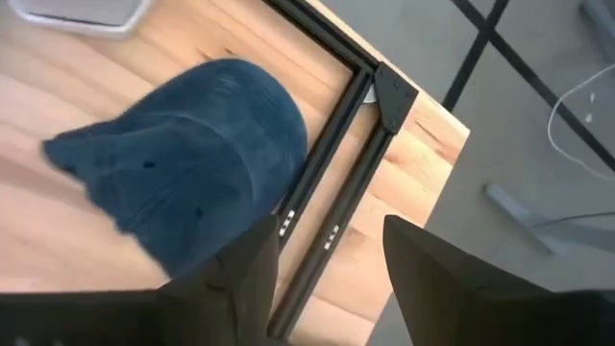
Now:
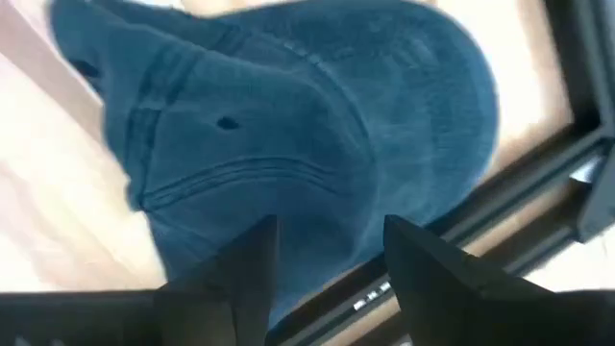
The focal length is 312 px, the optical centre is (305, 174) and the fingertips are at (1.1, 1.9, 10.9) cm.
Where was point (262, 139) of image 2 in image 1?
[171, 162]
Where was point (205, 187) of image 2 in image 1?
[158, 205]
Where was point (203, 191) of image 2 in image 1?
[158, 208]
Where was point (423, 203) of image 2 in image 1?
[278, 155]
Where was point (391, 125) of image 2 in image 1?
[231, 125]
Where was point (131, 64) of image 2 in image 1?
[87, 156]
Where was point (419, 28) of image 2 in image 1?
[224, 73]
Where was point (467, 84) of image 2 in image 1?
[260, 87]
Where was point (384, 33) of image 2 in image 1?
[207, 83]
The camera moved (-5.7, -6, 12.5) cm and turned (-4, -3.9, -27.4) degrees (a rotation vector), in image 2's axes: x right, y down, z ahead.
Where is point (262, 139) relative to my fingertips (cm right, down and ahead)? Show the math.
Match in image 1: (171, 162)
Lens distortion: small
Without the rotation = (171, 162) rotated by (4, 3.9, 27.4) degrees = (218, 87)
Disparity in y = 87 - 139 = -52 px
Pixels from centre = 87 - 174 = -87 px
Depth = (focal length * move down - pixels from centre * move ahead) / disparity = (312 * (-6) - (-87) * 12.5) / (-52) = (-1872 - (-1087.5)) / (-52) = -784.5 / (-52) = 15.1 cm
Right of the camera = (x - centre x) * depth / focal length = (262 - 305) * 15.1 / 312 = -2.1 cm
Down from the camera = (y - centre y) * depth / focal length = (139 - 174) * 15.1 / 312 = -1.7 cm
From the fingertips = (right, down, depth) - fingertips = (-2.1, -1.7, 15.1) - (1.1, 1.9, 10.9) = (-3.2, -3.6, 4.2) cm
Is that point where the fingertips would close? no
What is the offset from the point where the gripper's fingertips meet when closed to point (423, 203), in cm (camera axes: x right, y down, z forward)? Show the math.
Match in image 1: (278, 155)
Lens distortion: small
Without the rotation = (278, 155) rotated by (4, 3.9, 27.4) degrees = (315, 129)
Disparity in x = 315 - 423 = -108 px
Pixels from centre = 315 - 305 = 10 px
Depth = (focal length * move right - pixels from centre * move ahead) / disparity = (312 * (-5.7) - 10 * 12.5) / (-108) = (-1778.4 - 125) / (-108) = -1903.4 / (-108) = 17.6 cm
Right of the camera = (x - centre x) * depth / focal length = (423 - 305) * 17.6 / 312 = 6.7 cm
Down from the camera = (y - centre y) * depth / focal length = (203 - 174) * 17.6 / 312 = 1.6 cm
From the fingertips = (right, down, depth) - fingertips = (6.7, 1.6, 17.6) - (1.1, 1.9, 10.9) = (5.6, -0.3, 6.7) cm
Is that point where the fingertips would close? no
